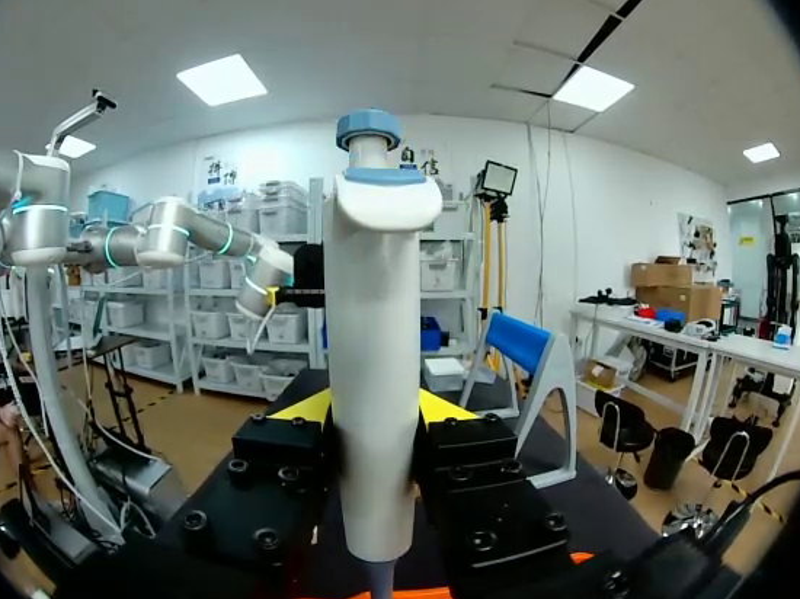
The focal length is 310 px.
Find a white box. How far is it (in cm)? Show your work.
Location: (288, 324)
Edges: (266, 327), (306, 327)
Size in the image = 306 − 266 = 40 px
Physical size ≈ 31.3 cm
Depth = focal length × physical size / size in the image = 310 × 31.3 / 40 = 242.6 cm
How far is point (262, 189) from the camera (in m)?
2.207
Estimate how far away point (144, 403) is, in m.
1.907
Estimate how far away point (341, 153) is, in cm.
270.4
